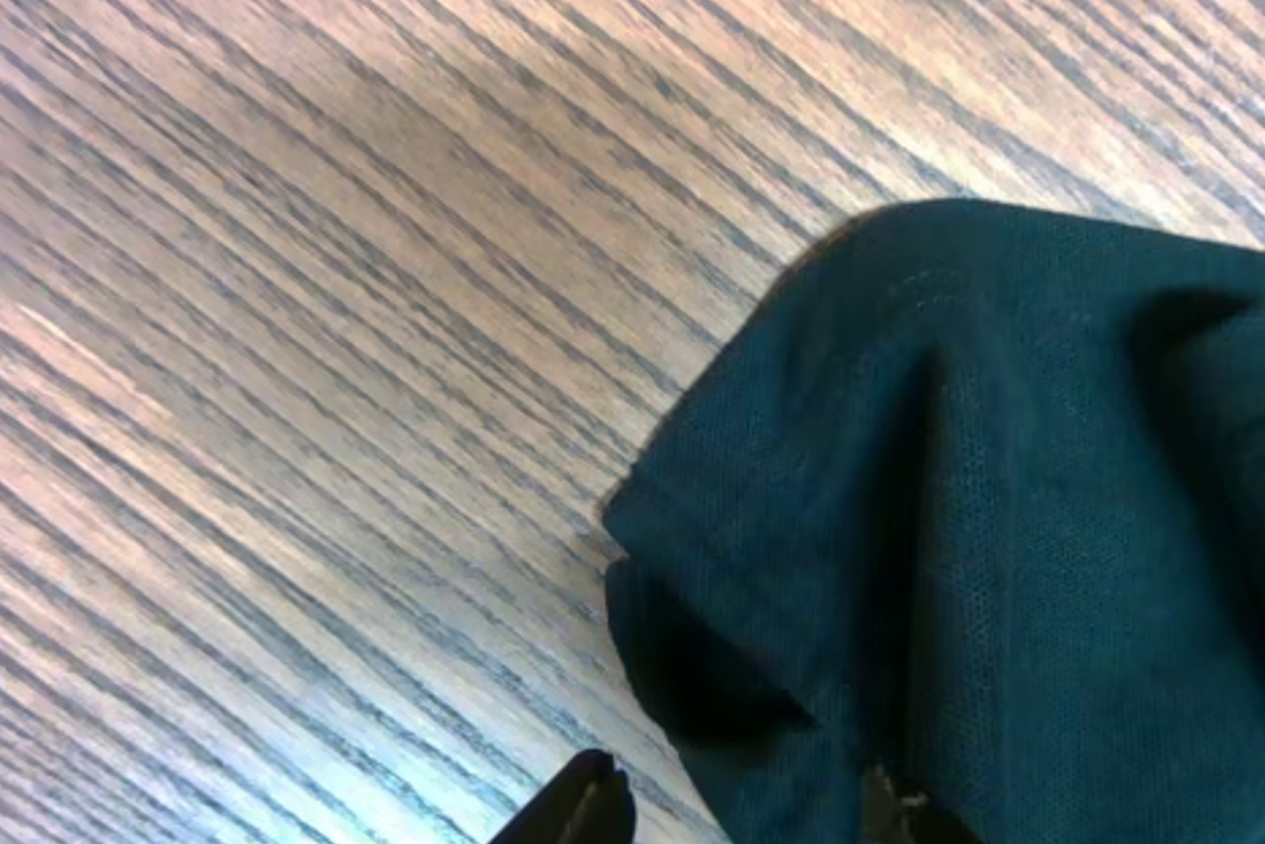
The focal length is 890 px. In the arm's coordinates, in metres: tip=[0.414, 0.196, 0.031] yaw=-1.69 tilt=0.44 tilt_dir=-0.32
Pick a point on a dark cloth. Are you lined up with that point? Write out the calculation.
Dark cloth: at (1108, 514)
Spot straight below the gripper: (717, 705)
Error right in the image ~ 0.060 m
Error up in the image ~ 0.028 m
Image right, in the arm's axes = (cos(yaw), sin(yaw)) = (cos(-1.69), sin(-1.69)) = (-0.119, -0.993)
Image up, in the arm's axes = (-sin(yaw), cos(yaw)) = (0.993, -0.119)
Move = error right * image right + error up * image up = 0.060 * (-0.119, -0.993) + 0.028 * (0.993, -0.119) = (0.021, -0.063) m
Target = tip + move = (0.414, 0.196) + (0.021, -0.063) = (0.435, 0.133) m
Distance to move = sqrt(0.021**2 + (-0.063)**2) = 0.066 m
Lined up (within 0.02 m)? 0.066 >= 0.02, so no
